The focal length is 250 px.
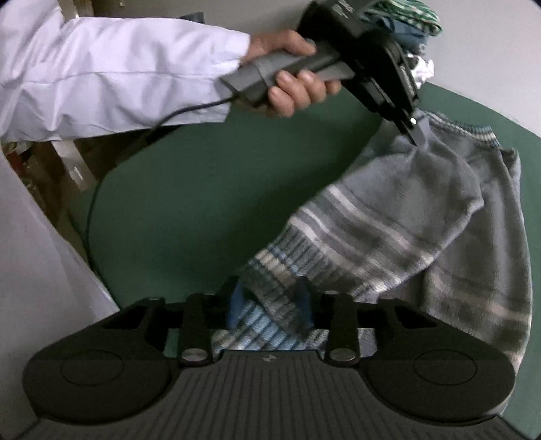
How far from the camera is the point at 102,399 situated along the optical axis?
0.110ft

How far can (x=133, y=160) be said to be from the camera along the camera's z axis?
32.4cm

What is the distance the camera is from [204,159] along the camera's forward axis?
303mm

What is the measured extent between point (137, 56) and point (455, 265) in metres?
0.354

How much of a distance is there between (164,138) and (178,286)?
26.1 centimetres

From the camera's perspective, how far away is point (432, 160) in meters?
0.231

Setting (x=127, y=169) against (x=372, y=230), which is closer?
(x=372, y=230)

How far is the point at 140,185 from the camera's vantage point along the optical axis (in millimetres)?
281

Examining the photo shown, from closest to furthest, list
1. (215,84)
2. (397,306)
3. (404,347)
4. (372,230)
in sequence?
1. (404,347)
2. (397,306)
3. (372,230)
4. (215,84)

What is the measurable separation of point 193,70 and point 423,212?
257 mm

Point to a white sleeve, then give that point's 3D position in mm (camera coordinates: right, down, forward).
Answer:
[101, 78], at (-174, -144, 184)

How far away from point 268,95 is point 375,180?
129mm

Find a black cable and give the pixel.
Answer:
(91, 210)

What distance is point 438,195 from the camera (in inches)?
7.98

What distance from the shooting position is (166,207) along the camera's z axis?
25.2 centimetres

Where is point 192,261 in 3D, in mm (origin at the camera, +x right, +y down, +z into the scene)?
(-67, 35, 205)

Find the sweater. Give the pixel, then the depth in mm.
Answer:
[422, 210], 197 mm

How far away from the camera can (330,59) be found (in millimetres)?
211

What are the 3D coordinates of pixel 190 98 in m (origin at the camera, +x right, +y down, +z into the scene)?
(-0.083, -0.125, 0.229)

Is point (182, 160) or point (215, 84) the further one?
point (182, 160)
